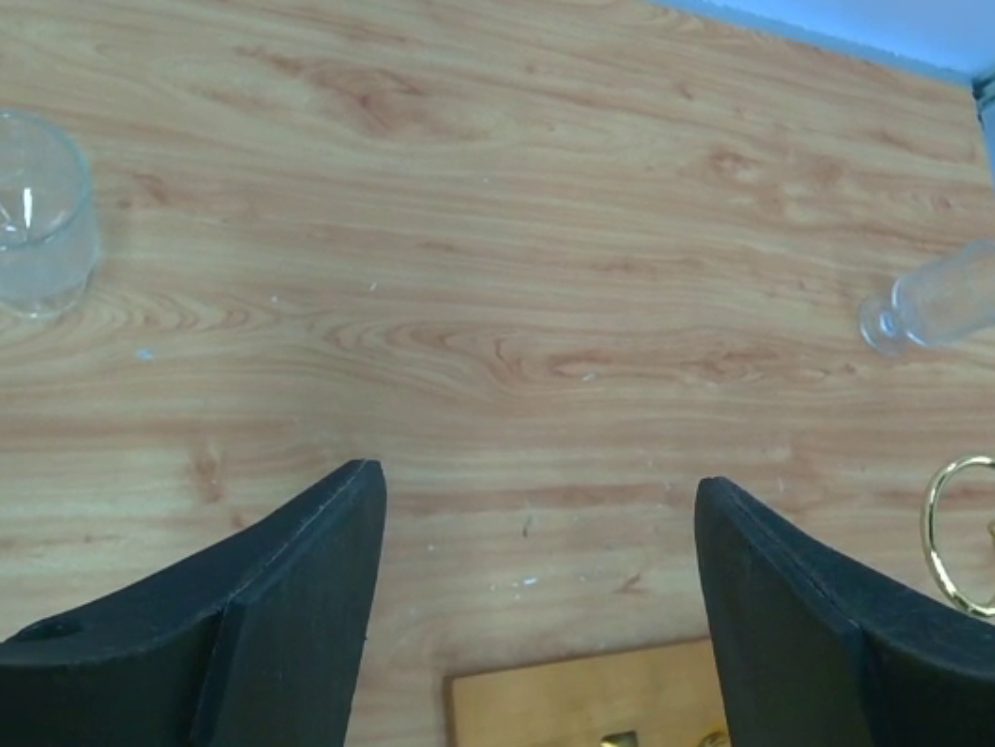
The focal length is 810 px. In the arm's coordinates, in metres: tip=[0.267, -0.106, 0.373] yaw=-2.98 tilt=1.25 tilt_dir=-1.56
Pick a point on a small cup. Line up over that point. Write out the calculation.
Small cup: at (2, 192)
Where the gripper would land: (283, 614)
Offset right in the image ≈ -0.172 m
Offset up in the image ≈ 0.196 m
Image right, in the arm's axes = (cos(yaw), sin(yaw)) = (cos(-2.98), sin(-2.98)) = (-0.987, -0.161)
Image up, in the arm's axes = (-sin(yaw), cos(yaw)) = (0.161, -0.987)
Move = offset right · image right + offset up · image up = -0.172 · (-0.987, -0.161) + 0.196 · (0.161, -0.987) = (0.201, -0.166) m
New position = tip + move = (0.267, -0.106) + (0.201, -0.166) = (0.468, -0.272) m
Distance to move = √(0.201² + (-0.166)²) = 0.261 m
Lined up already (within 0.02 m)? 0.261 ≥ 0.02, so no
